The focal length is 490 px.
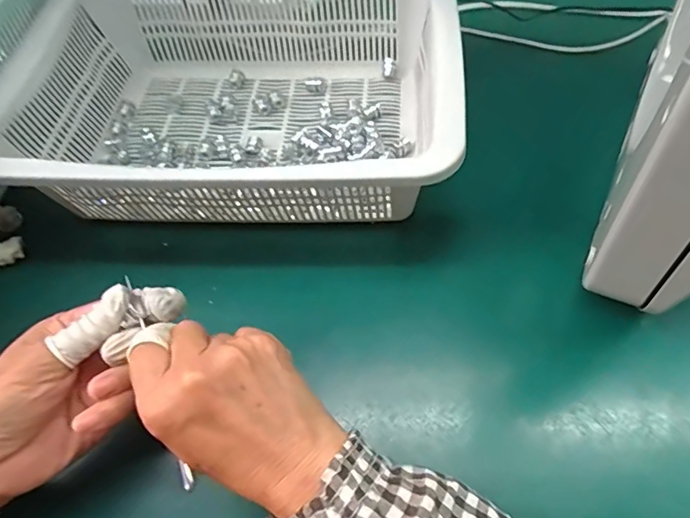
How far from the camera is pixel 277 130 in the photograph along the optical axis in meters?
0.455

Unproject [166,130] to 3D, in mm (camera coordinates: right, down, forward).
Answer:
(-158, -115, 470)

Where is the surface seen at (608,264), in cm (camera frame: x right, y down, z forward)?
(16.0, 0.3, 28.3)

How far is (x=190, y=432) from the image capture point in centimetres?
22.7

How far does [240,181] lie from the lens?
31.2 cm

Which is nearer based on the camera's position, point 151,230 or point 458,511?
point 458,511

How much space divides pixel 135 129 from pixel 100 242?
118 millimetres

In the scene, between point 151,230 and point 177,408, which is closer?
point 177,408

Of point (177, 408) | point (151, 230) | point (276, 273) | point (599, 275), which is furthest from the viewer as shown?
point (151, 230)

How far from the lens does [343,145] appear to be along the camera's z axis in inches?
16.51

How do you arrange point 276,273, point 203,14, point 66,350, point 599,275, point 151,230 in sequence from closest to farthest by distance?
point 66,350 < point 599,275 < point 276,273 < point 151,230 < point 203,14

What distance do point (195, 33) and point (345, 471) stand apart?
1.399 feet

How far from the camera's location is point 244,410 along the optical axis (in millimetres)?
231

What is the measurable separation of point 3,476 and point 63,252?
8.12 inches

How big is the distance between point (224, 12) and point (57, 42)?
0.457 feet

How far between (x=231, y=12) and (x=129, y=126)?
0.456 ft

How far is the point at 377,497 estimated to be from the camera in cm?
22.2

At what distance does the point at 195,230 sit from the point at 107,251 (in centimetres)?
7.7

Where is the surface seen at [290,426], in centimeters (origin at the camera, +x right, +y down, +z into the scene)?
(-2.5, 8.0, 23.7)

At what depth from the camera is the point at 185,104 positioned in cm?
48.2

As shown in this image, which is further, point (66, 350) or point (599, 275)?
point (599, 275)

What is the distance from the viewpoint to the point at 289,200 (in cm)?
36.2

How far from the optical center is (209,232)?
1.290ft
